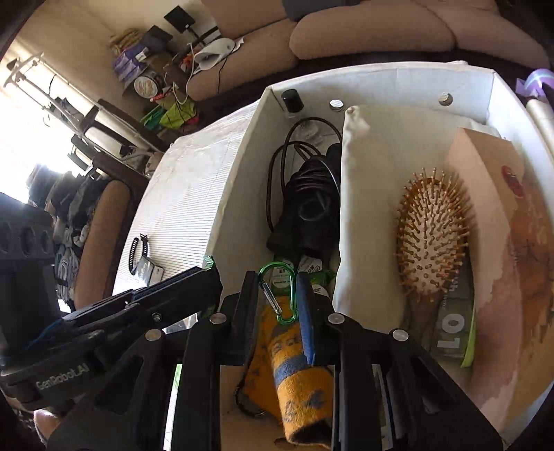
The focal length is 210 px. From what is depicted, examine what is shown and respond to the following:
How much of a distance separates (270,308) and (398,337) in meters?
0.132

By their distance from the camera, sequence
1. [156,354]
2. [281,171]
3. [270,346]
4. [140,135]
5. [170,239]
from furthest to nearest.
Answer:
[140,135] > [170,239] > [281,171] > [270,346] > [156,354]

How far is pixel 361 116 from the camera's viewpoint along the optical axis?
177mm

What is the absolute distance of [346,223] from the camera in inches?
5.65

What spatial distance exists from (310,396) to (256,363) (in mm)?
112

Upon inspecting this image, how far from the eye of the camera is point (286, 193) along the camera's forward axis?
0.216 m

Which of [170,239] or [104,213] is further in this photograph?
[104,213]

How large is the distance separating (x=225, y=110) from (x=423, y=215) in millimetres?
1099

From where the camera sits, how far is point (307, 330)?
0.077 metres

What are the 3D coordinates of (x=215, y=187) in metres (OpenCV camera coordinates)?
(-0.109, -0.065, 0.378)

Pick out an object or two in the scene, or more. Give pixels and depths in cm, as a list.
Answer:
- orange-and-blue towel roll [298,375]: 10.4 cm
- black wristband [133,250]: 45.4 cm
- green carabiner [281,295]: 20.6 cm
- small dark box [149,271]: 34.8 cm

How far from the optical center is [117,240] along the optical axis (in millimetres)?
826

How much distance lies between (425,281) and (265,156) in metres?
0.197

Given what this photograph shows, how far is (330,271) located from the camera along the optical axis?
19.7 cm

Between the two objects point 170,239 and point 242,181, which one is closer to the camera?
point 242,181

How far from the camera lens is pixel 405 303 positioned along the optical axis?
5.25 inches

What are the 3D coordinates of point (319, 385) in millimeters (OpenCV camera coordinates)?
(25, 92, 94)

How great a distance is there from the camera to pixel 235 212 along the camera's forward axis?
0.190 metres
